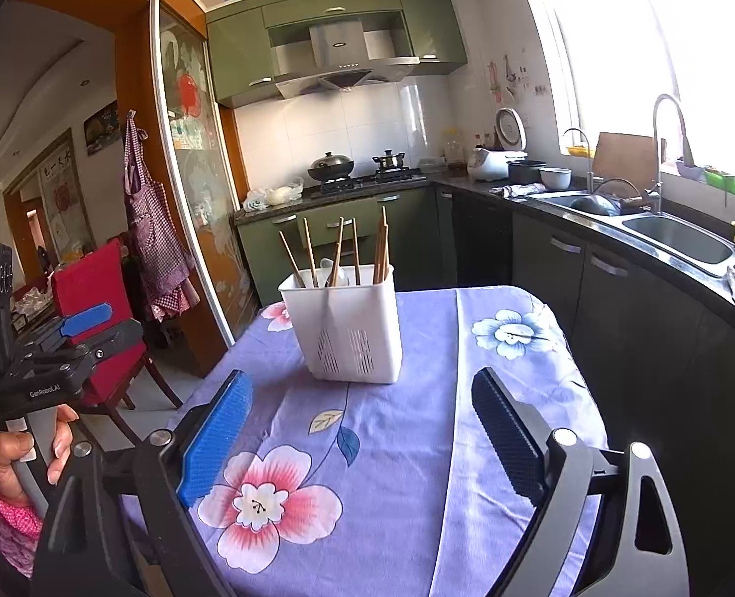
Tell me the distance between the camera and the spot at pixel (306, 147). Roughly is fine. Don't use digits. two hundred twelve centimetres
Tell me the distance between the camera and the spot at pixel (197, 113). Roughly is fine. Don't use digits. one hundred thirty-two centimetres
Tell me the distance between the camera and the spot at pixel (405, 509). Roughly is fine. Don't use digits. twenty-five centimetres
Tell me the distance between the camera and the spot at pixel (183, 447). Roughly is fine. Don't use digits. seven centimetres
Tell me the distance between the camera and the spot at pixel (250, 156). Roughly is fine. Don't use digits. two hundred eight centimetres
